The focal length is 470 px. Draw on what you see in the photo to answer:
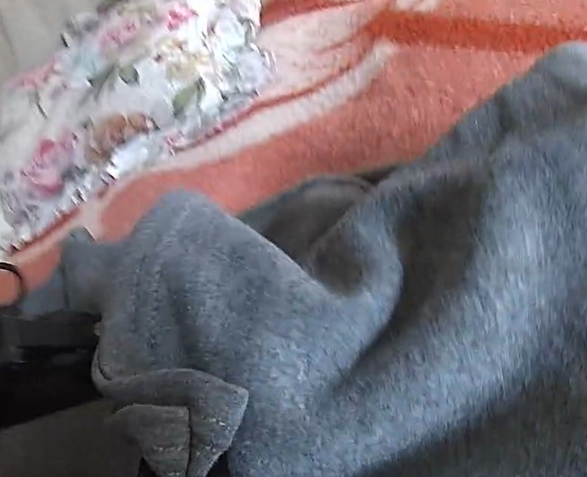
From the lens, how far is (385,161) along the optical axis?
0.244m

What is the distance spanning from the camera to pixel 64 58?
536mm

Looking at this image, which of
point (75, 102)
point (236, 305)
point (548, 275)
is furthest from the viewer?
point (75, 102)

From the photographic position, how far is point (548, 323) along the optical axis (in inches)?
3.64

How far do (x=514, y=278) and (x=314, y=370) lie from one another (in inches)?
2.02

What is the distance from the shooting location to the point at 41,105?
508mm

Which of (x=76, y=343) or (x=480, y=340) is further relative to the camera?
(x=76, y=343)

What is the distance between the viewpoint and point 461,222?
107 millimetres

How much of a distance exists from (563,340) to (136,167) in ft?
1.352

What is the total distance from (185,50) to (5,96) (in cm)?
31.8

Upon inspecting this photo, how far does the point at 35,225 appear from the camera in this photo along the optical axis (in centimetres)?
51.3

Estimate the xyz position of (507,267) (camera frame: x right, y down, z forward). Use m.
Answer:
(0.048, 0.004, 0.095)

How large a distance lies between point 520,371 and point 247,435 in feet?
0.214

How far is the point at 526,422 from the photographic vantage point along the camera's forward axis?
0.087 meters

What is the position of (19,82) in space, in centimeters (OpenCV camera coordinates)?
(-36.5, -24.3, 55.0)

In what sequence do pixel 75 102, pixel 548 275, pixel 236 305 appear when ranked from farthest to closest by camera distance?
pixel 75 102 → pixel 236 305 → pixel 548 275

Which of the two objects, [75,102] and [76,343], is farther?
[75,102]

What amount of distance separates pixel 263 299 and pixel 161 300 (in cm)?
2.9

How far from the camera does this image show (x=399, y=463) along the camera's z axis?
9.5cm

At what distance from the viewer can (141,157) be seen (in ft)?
1.440

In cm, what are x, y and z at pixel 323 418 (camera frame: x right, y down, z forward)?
(0.8, 4.0, 10.0)

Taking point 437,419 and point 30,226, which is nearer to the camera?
point 437,419

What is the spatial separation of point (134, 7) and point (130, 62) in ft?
0.335
